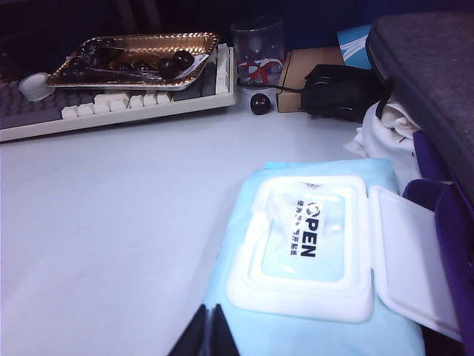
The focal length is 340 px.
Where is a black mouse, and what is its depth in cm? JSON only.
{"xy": [332, 89], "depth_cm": 39.7}
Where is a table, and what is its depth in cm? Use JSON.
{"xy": [112, 208], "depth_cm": 34.8}
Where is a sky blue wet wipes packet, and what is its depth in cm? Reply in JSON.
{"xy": [311, 338], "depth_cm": 18.0}
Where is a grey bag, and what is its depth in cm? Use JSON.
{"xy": [430, 73], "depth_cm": 26.3}
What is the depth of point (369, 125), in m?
0.324
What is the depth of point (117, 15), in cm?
56.3
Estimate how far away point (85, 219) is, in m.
0.340
